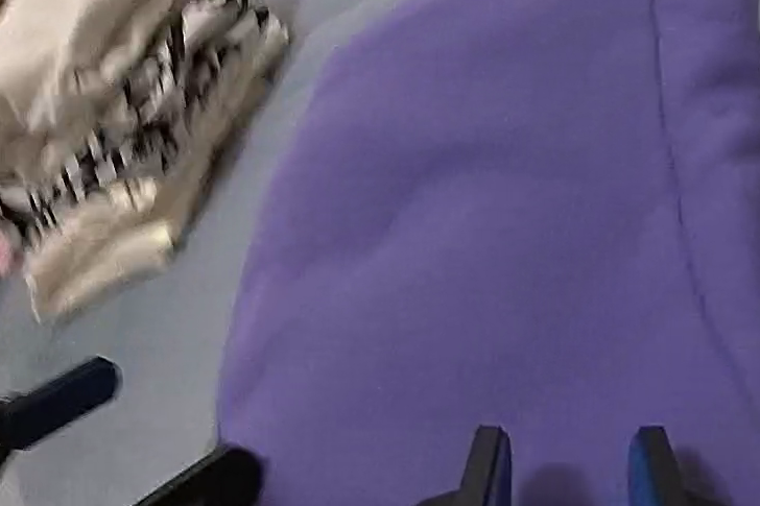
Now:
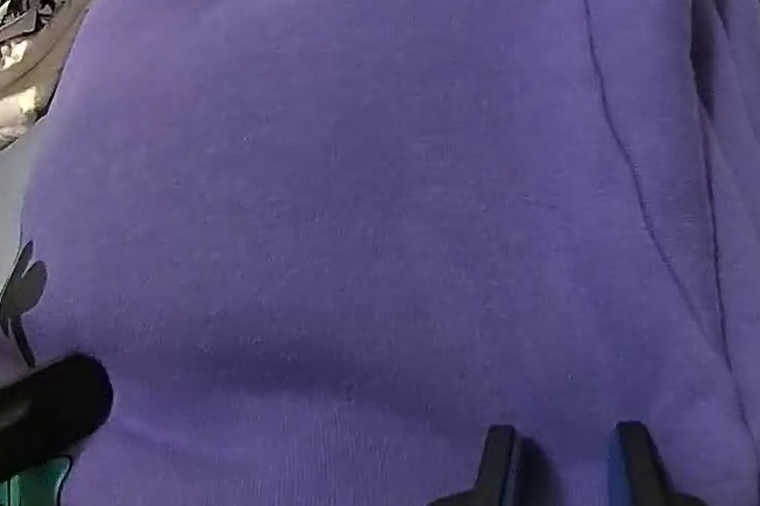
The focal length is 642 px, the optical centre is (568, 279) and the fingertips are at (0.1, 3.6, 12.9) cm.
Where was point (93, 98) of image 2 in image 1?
[273, 318]
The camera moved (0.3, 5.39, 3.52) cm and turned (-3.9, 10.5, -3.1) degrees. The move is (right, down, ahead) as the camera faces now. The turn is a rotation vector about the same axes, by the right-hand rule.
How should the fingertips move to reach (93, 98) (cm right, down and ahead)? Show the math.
In image 1: (273, 318)
Lens distortion: too large to triangulate
Depth ≈ 13.9 cm
Right of the camera ≈ -13.4 cm
Down from the camera ≈ -5.1 cm
Offset = (right, down, depth) - fingertips = (-13.4, -5.1, 13.9) - (0.1, 3.6, 12.9) = (-13.5, -8.7, 1.0) cm
Would the fingertips close on that exact spot? no
